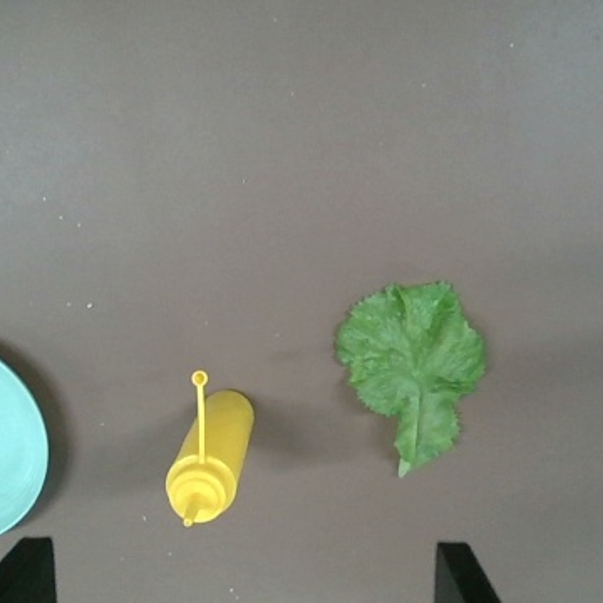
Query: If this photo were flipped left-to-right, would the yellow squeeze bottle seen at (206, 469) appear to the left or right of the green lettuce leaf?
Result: right
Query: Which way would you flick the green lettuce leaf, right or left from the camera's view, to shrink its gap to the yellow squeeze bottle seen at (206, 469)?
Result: left
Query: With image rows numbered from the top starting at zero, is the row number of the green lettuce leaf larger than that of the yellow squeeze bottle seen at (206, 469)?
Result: no
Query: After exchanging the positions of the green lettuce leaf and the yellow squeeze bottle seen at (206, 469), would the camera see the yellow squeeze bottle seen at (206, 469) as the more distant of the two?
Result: yes
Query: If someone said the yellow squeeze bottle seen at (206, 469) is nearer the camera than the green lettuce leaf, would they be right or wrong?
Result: right
